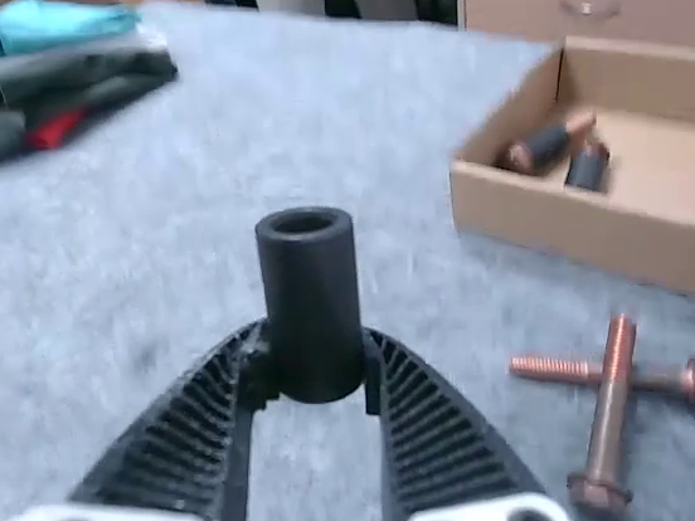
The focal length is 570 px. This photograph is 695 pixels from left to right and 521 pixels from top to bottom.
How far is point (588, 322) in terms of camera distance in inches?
9.41

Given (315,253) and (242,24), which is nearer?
(315,253)

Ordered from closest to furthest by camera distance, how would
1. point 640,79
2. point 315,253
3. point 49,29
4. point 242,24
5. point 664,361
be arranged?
point 315,253, point 664,361, point 640,79, point 49,29, point 242,24

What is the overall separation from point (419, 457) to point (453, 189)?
204mm

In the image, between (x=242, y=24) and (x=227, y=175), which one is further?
(x=242, y=24)

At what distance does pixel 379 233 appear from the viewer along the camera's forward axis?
303mm

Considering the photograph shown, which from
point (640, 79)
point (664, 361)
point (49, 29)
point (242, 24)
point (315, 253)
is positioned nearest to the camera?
point (315, 253)

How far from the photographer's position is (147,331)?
285 mm

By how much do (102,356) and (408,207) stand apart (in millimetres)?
173

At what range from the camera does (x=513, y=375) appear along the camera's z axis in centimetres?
22.9

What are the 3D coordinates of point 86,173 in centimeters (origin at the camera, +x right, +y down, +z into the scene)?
(-18.5, -6.2, 40.9)

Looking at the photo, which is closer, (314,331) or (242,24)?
(314,331)

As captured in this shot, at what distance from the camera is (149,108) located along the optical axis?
1.519 ft

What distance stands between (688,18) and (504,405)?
83.2 cm

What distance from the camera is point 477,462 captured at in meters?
0.09

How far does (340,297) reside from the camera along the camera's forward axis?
11.9 centimetres

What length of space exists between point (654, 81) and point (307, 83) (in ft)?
0.79

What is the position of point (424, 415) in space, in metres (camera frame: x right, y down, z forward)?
(0.014, 0.028, 0.102)

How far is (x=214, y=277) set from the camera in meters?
0.30

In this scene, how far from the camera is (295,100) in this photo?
42.7cm

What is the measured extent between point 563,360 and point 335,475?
0.324 ft

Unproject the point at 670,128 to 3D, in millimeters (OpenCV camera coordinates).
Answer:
(184, -75, 323)

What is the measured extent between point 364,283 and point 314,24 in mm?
335
